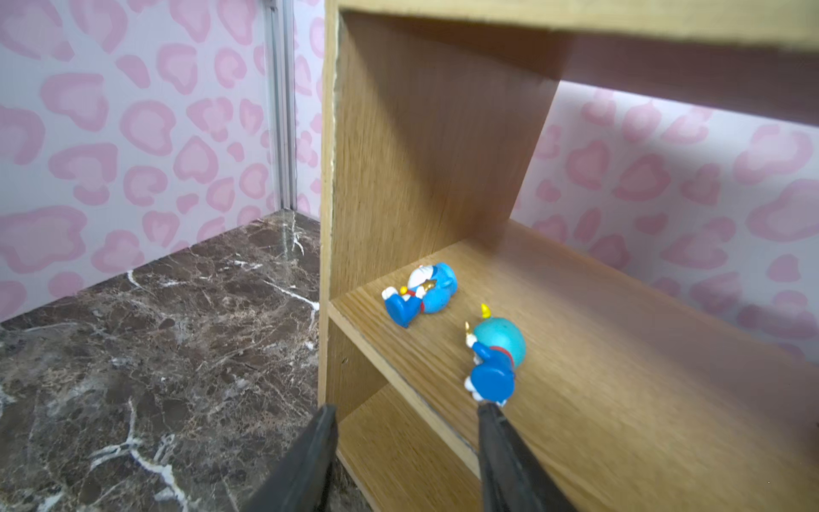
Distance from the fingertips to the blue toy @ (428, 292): 84 millimeters.
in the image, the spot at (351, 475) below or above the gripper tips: Below.
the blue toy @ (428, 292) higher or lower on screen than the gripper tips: Higher.
